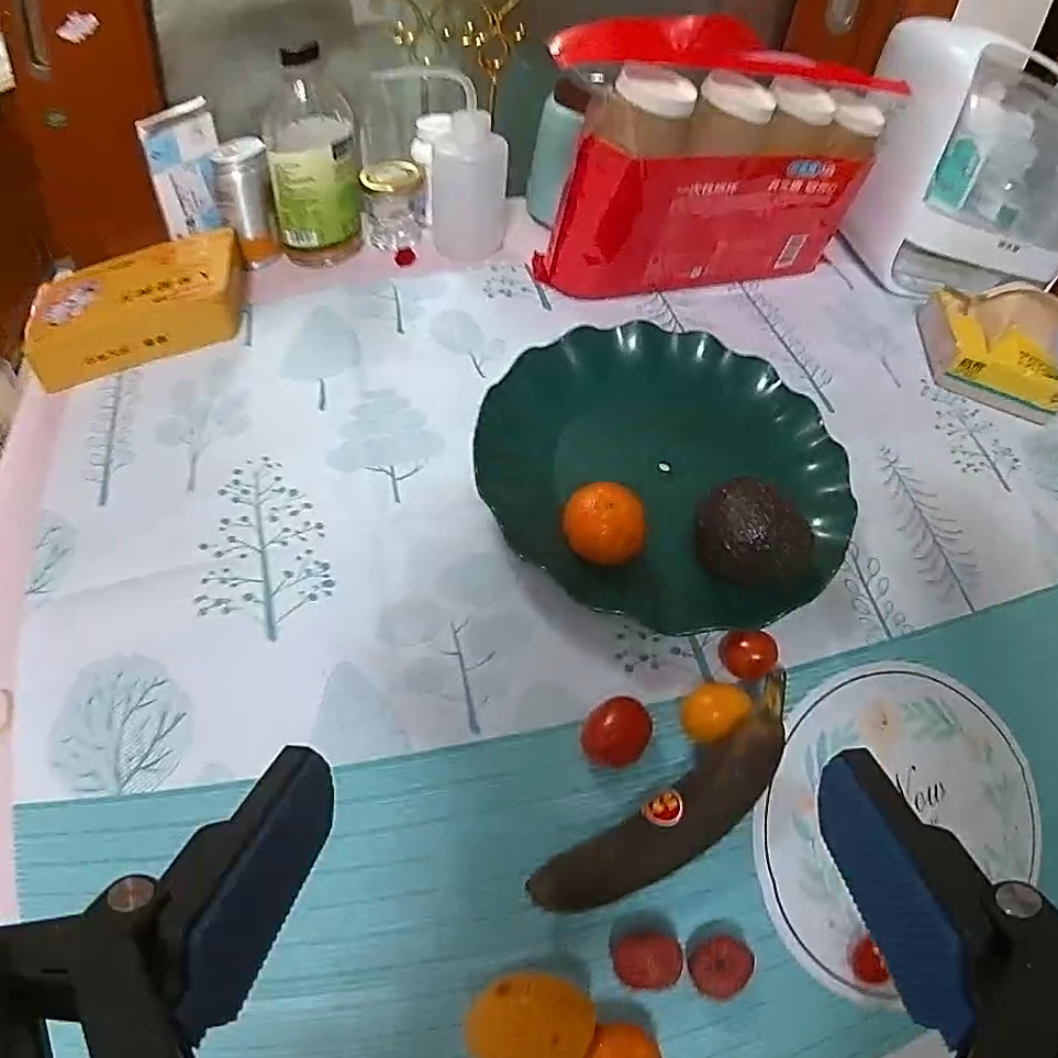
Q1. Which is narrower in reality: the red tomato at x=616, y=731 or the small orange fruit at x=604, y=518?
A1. the red tomato

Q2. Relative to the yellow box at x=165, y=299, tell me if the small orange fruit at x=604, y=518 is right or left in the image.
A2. right

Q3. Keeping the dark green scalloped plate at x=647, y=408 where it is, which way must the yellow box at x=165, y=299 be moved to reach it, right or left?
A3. right

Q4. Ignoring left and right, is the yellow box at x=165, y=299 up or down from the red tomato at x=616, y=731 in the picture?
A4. up

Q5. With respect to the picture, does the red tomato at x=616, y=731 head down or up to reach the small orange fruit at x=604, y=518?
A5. up

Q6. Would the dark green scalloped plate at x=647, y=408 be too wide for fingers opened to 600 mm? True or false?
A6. false

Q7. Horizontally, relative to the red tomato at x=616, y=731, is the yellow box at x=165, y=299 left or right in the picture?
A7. left

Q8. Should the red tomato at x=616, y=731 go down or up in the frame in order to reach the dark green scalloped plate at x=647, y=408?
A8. up

